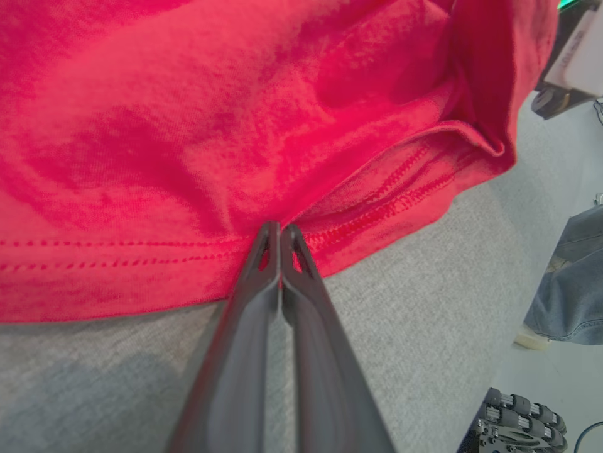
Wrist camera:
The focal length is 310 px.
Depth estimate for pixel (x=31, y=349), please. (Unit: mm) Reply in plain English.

80 mm.

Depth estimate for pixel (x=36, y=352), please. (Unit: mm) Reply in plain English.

81 mm.

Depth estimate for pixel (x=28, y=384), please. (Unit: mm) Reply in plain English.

77 mm.

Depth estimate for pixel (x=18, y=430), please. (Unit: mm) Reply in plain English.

73 mm.

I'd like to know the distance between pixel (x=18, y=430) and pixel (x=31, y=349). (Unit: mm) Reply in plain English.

They're about 21 mm apart.

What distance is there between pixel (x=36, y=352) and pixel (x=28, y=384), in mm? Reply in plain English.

Roughly 9 mm in a straight line.

